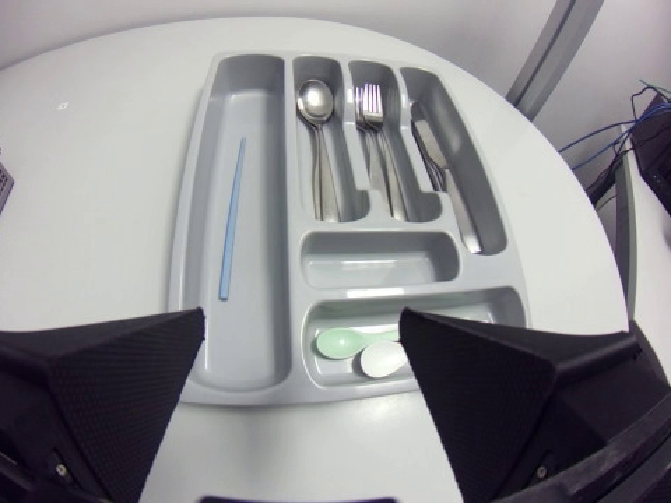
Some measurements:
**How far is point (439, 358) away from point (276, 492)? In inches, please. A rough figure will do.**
7 inches.

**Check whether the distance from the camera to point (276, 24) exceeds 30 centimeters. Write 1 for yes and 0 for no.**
1

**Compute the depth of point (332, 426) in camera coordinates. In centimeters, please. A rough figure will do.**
21 centimeters.

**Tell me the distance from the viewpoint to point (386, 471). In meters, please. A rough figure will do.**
0.20 meters.

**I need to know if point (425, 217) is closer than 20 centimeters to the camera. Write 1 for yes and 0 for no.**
0

